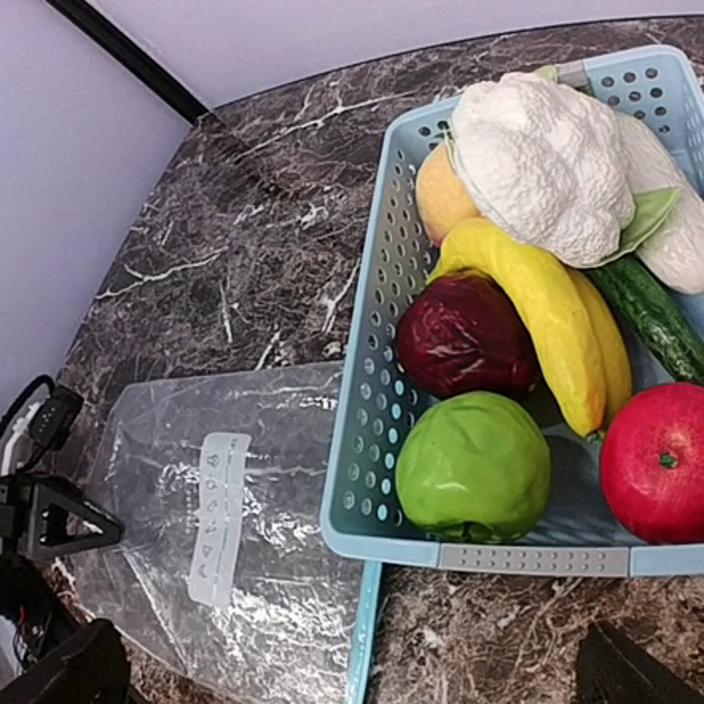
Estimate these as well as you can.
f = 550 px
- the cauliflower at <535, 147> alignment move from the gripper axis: Right by 8.1 cm, up by 8.8 cm
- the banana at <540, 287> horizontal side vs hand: Right
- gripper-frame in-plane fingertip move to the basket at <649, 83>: Right by 18.6 cm, up by 14.0 cm
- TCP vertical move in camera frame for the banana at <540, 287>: Up
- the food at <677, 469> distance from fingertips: 16.2 cm
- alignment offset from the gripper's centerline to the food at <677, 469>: Right by 13.0 cm, down by 2.5 cm
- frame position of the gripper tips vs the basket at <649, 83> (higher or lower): Lower
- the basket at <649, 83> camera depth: 27.0 cm
